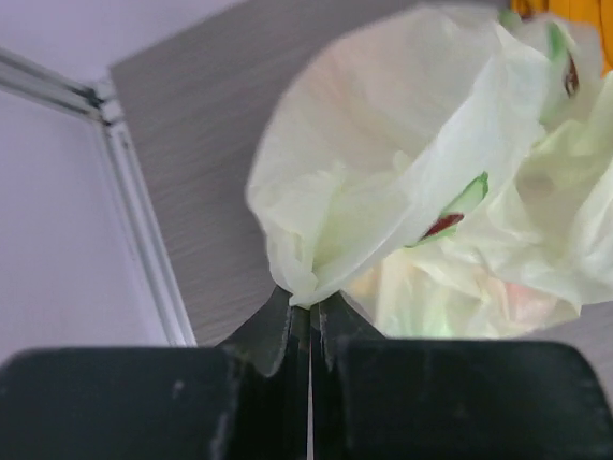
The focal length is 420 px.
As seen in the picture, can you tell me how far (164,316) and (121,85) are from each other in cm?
27.5

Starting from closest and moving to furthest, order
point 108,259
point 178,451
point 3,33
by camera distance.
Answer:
1. point 178,451
2. point 3,33
3. point 108,259

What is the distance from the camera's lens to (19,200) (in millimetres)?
400

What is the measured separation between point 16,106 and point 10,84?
2.3 cm

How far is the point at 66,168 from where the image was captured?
0.470 metres

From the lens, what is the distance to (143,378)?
0.109ft

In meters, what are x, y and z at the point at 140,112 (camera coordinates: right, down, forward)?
(-0.190, -0.134, 0.482)

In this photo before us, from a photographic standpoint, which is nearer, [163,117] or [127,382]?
[127,382]

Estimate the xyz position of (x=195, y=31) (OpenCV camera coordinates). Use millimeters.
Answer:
(-123, -221, 466)

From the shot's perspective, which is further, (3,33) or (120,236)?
(120,236)

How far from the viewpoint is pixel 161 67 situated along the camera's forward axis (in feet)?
1.560

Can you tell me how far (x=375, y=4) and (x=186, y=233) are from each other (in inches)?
12.36

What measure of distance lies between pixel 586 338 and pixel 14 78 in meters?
0.608

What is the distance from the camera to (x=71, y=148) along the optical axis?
489 mm

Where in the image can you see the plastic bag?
(403, 166)

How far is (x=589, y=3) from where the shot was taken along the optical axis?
36.2 centimetres

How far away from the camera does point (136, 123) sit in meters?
0.483

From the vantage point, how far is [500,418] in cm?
3.1
